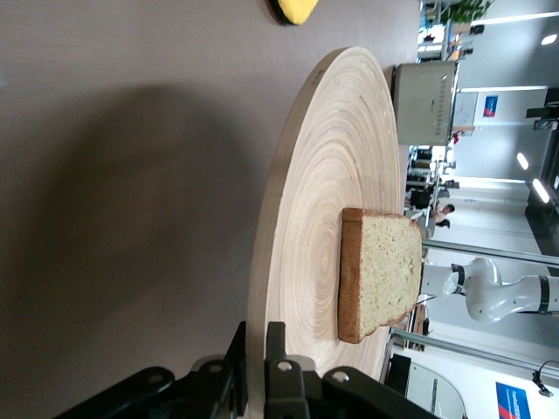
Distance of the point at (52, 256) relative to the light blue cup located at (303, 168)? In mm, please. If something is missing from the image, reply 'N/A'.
N/A
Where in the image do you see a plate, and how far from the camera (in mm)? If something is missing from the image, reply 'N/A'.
(306, 218), 216 mm
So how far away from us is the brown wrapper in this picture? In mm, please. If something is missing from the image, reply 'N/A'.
N/A
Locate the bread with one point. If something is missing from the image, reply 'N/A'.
(380, 271)
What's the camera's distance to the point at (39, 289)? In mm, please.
165 mm
